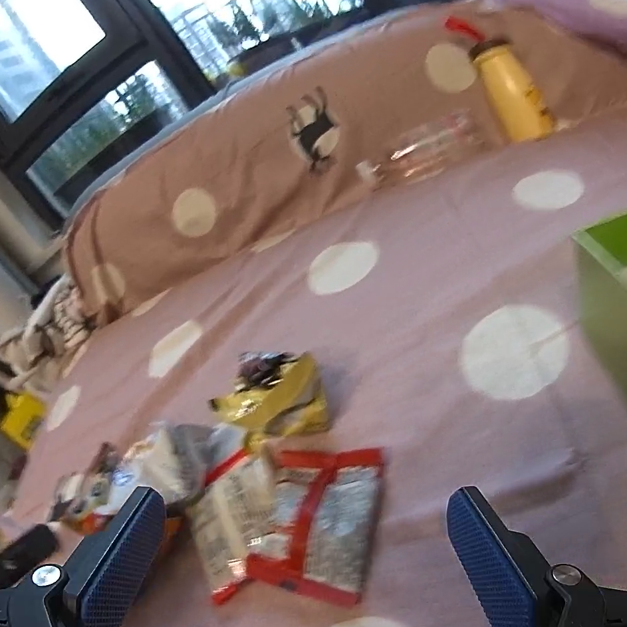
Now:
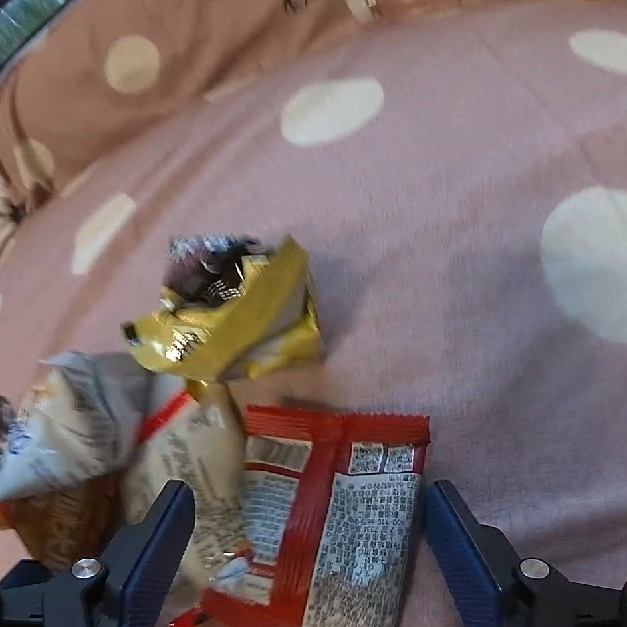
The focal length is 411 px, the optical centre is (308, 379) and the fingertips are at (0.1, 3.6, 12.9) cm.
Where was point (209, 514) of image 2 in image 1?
[253, 516]
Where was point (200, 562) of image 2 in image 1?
[245, 543]
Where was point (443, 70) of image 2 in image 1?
[419, 230]
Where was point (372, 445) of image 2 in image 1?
[352, 468]
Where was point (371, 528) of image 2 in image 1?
[347, 508]
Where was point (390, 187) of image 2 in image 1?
[376, 322]
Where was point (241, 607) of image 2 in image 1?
[269, 564]
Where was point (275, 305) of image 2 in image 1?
[299, 387]
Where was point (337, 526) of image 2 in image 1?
[328, 508]
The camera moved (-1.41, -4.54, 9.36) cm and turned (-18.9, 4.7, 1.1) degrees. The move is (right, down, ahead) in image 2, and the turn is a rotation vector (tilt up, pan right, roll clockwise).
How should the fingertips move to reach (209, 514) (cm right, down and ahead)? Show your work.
In image 1: (253, 516)
Lens distortion: small
Corrected for the turn = (253, 516) rotated by (18.9, -4.7, -1.1) degrees = (223, 378)
Shift in y = 378 - 514 = -136 px
Pixels from centre = 378 - 379 = -1 px
Depth = (focal length · move down - pixels from centre · move ahead) / shift = (411 · (-4.54) - (-1) · 9.36) / (-136) = (-1865.94 - (-9.36)) / (-136) = -1856.58 / (-136) = 13.7 cm
Right of the camera ≈ -3.5 cm
Down from the camera ≈ 4.8 cm
From the fingertips = (right, down, depth) - fingertips = (-3.5, 4.8, 13.7) - (0.1, 3.6, 12.9) = (-3.6, 1.2, 0.8) cm
Between the fingers? maybe
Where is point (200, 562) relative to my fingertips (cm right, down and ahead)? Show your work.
In image 1: (245, 543)
Lens distortion: large, but it mostly cancels out here
Corrected for the turn = (245, 543) rotated by (18.9, -4.7, -1.1) degrees = (217, 402)
Shift in y = 402 - 562 = -160 px
Pixels from centre = 402 - 379 = 23 px
Depth = (focal length · move down - pixels from centre · move ahead) / shift = (411 · (-4.54) - 23 · 9.36) / (-160) = (-1865.94 - 215.28) / (-160) = -2081.22 / (-160) = 13.0 cm
Right of the camera ≈ -3.8 cm
Down from the camera ≈ 6.4 cm
From the fingertips = (right, down, depth) - fingertips = (-3.8, 6.4, 13.0) - (0.1, 3.6, 12.9) = (-3.9, 2.8, 0.1) cm
Between the fingers? no
